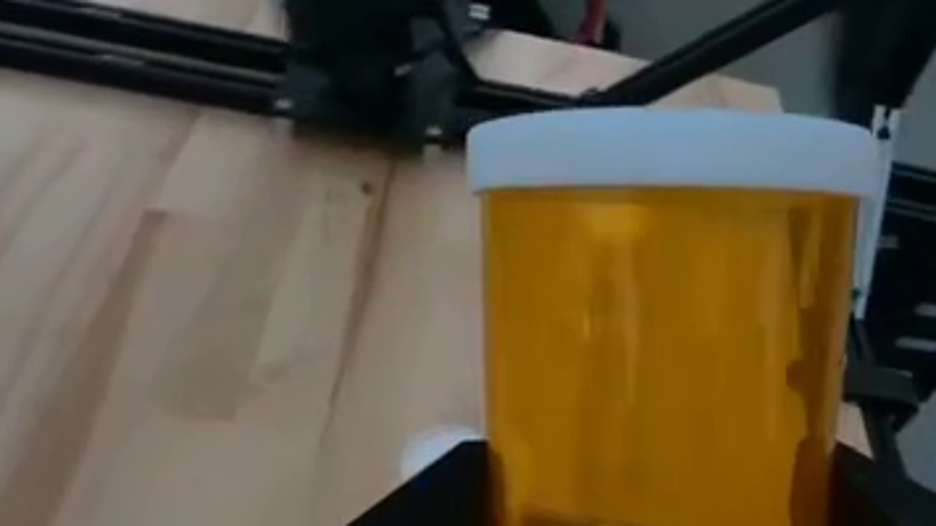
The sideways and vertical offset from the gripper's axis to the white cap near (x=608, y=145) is 0.7cm left and 4.5cm up.
